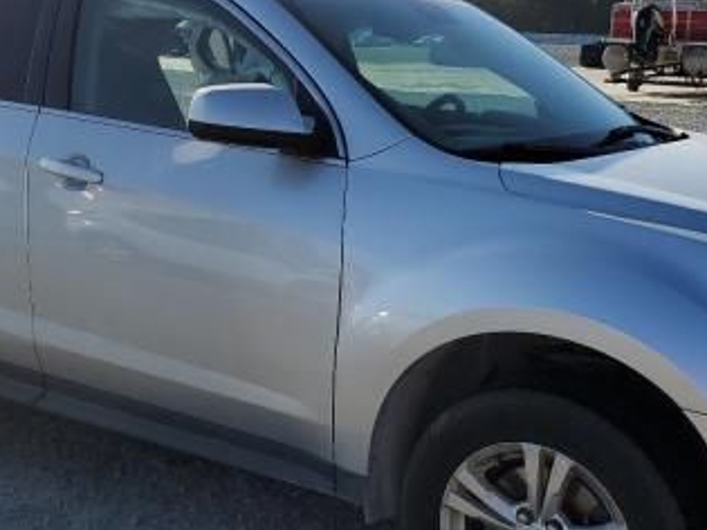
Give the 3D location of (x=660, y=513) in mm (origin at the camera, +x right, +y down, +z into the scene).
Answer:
(703, 566, 2565)

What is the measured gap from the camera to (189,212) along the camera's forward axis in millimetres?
3225

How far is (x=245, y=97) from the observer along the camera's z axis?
119 inches

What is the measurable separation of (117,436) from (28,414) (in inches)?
19.2

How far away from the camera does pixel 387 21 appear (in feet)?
12.0

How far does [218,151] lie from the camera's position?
3.24m

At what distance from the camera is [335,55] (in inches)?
128

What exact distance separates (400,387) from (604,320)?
61 centimetres

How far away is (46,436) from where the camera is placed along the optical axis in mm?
4436

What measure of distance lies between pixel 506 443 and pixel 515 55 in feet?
5.69

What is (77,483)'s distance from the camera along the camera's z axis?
158 inches

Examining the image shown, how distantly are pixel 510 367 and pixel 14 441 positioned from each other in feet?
7.57

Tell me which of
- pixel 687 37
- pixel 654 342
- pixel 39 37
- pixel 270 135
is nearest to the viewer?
pixel 654 342

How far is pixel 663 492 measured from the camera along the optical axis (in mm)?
2561

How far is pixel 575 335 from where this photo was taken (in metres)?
2.64

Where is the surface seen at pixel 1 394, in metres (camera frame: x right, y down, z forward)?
(-1.18, 0.43, 3.83)

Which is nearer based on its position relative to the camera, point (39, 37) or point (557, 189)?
point (557, 189)

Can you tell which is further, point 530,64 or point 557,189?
point 530,64

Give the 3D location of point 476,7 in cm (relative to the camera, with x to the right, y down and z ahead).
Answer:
(48, -99, 442)

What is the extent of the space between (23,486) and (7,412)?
779mm

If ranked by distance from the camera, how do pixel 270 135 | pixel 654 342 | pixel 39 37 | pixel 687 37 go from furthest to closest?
pixel 687 37 → pixel 39 37 → pixel 270 135 → pixel 654 342

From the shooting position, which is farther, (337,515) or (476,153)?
(337,515)

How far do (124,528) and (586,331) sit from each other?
5.93 feet
